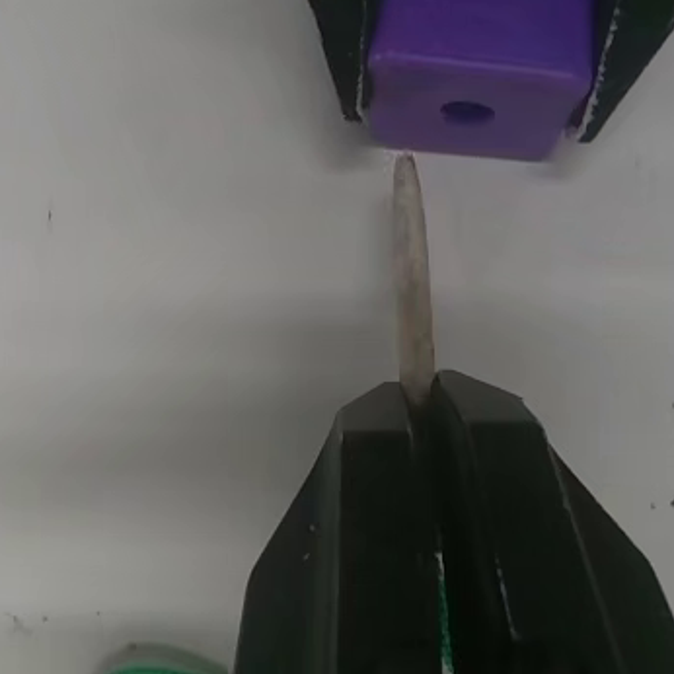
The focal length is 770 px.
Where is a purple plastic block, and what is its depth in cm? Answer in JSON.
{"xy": [484, 37], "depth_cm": 9.7}
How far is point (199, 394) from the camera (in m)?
0.123
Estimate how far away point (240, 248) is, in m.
0.125
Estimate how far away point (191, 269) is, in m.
0.126
